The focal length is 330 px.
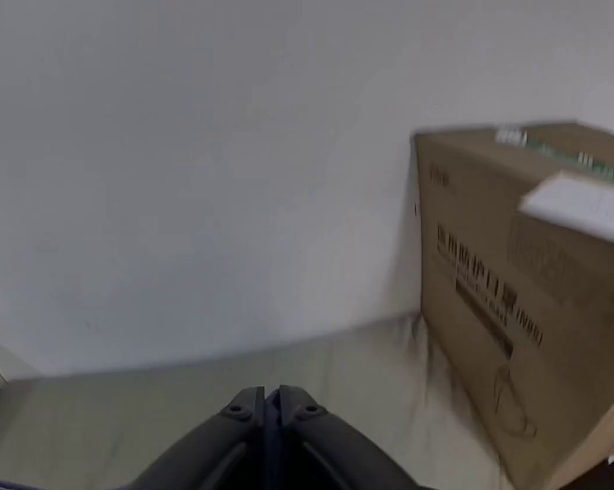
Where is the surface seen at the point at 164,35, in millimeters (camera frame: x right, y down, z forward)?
(-270, -421, 535)

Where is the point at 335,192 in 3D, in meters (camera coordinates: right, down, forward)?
(0.065, -0.116, 0.735)

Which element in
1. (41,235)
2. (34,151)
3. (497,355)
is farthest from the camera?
(41,235)

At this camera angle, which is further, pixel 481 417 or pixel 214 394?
pixel 214 394

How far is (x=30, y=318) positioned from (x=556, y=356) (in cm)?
124.5

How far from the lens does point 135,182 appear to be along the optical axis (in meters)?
0.657

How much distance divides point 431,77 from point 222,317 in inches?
30.15

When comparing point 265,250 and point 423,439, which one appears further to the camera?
point 265,250

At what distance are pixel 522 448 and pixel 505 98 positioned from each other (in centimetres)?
73.8

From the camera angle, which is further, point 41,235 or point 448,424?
point 41,235

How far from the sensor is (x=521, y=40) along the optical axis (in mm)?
604

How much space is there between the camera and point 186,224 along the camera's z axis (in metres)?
0.718

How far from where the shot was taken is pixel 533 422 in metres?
0.402

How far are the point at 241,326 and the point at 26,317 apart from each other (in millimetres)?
683

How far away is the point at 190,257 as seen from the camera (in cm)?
75.4

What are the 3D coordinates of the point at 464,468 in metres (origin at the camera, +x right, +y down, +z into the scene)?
(0.302, 0.405, 0.483)

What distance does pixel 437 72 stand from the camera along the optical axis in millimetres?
636

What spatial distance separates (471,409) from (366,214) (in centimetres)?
49.4

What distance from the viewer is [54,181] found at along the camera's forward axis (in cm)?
61.8

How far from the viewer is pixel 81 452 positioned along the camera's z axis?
1.911 feet

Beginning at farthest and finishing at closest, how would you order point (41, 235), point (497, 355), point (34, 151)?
point (41, 235) > point (34, 151) > point (497, 355)

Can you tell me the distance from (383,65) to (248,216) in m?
0.438

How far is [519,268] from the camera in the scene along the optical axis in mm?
435
